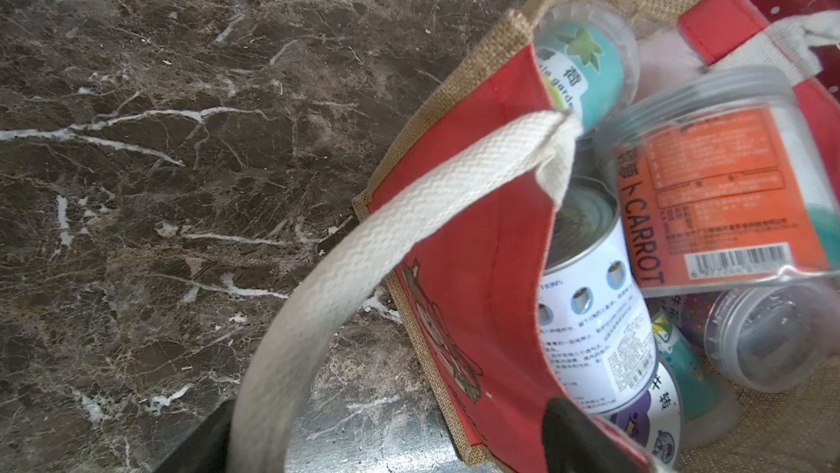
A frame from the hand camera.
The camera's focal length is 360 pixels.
Report the distance the orange-labelled CARROT jar at (726, 187) lies ahead of the fingertips along the gripper's heading. A rough figure will do. 8 cm
how much do we translate the arm in the plane normal to the approach direction to target the orange-labelled CARROT jar at (726, 187)
A rough figure will do. 14 cm to the right, then 3 cm up
